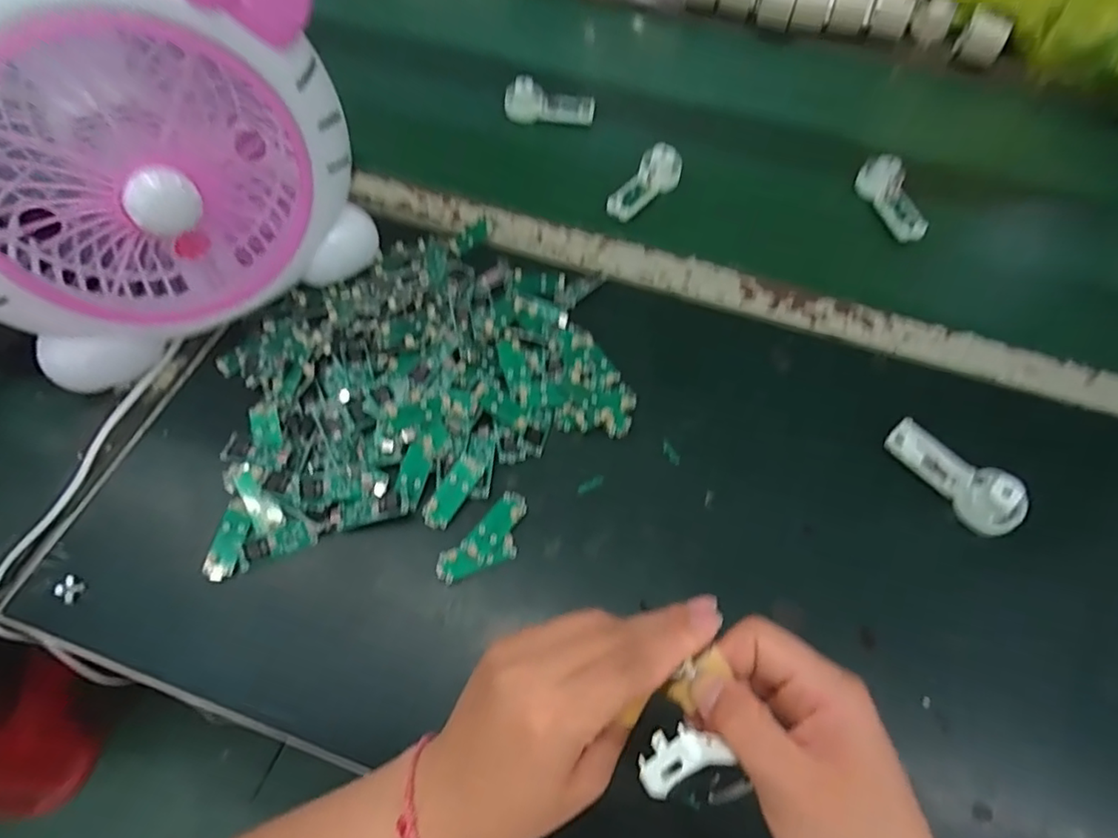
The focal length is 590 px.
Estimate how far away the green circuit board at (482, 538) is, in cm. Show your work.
Endpoints: (440, 580), (525, 499)
Physical span ≈ 7.8 cm
Span in the image = √((525 - 440)² + (580 - 499)²) = 117 px
Distance = focal length · physical span / span in the image = 590 · 7.8 / 117 = 39.3 cm
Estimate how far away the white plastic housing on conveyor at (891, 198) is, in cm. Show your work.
Endpoints: (870, 157), (907, 243)
Physical span ≈ 8.8 cm
Span in the image = √((907 - 870)² + (243 - 157)²) = 94 px
Distance = focal length · physical span / span in the image = 590 · 8.8 / 94 = 55.2 cm
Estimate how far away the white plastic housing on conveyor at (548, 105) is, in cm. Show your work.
Endpoints: (504, 93), (592, 122)
Physical span ≈ 9.8 cm
Span in the image = √((592 - 504)² + (122 - 93)²) = 93 px
Distance = focal length · physical span / span in the image = 590 · 9.8 / 93 = 62.2 cm
